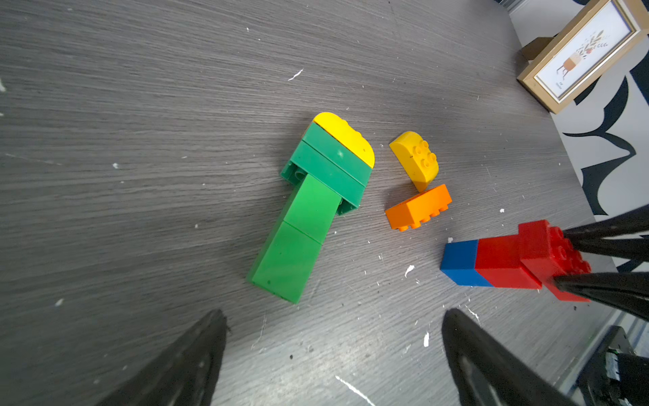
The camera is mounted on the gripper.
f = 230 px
The orange brick at x=413, y=212 less wide than 2 inches? -> yes
Measure the orange brick at x=413, y=212 for me, longest side. Measure in inches. -> Around 2.6 inches, longest side.
From this vantage point, how far off is the orange brick at x=413, y=212? Measure in inches. -> Around 8.0 inches.
Depth reading at the blue brick at x=460, y=252? Measure in inches. -> Maybe 9.2 inches.
Using depth, how far is the orange brick at x=413, y=212 from the blue brick at x=460, y=252? Measure in inches. -> Estimated: 3.1 inches.
